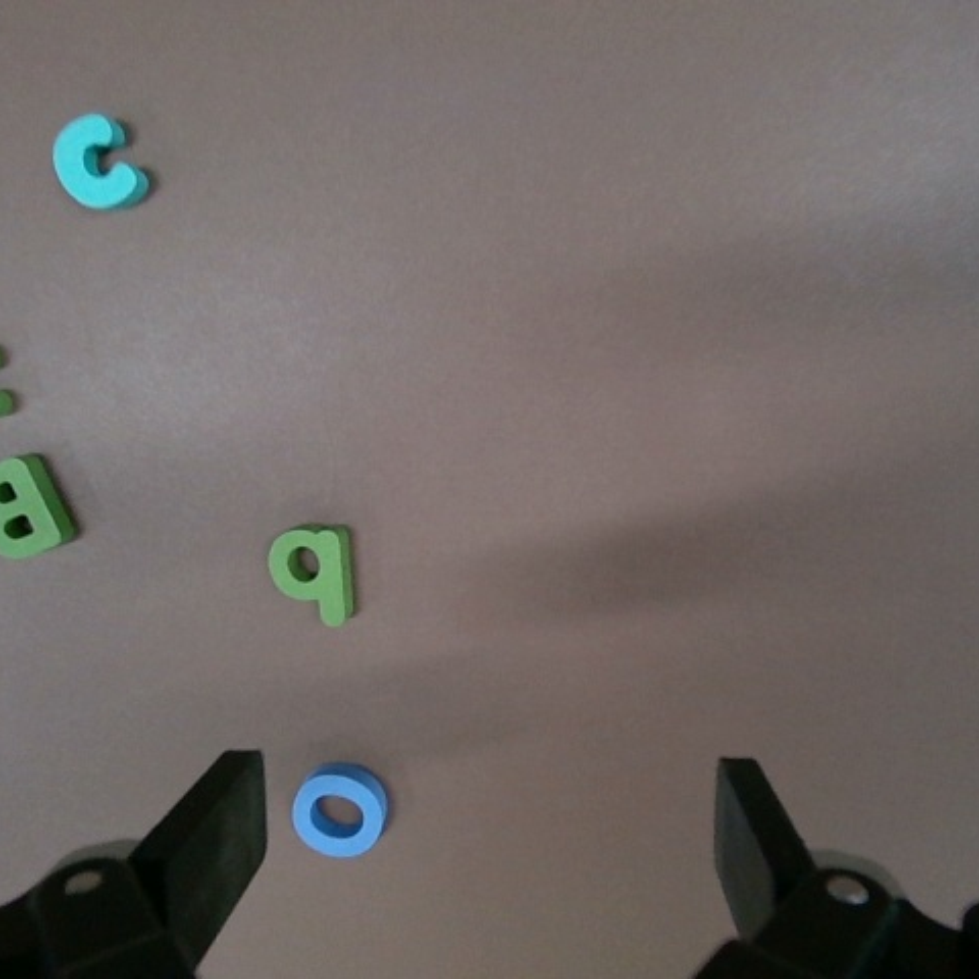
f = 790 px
- would sliding the gripper to the right take it further from the small green letter at (29, 521)?
- yes
- Which horizontal direction in the frame should the gripper slide to line up with the teal C-shaped letter at (88, 137)?
- left
- Should the teal C-shaped letter at (88, 137) go down or up in the frame in order to reach the small green letter at (29, 521)?
- down
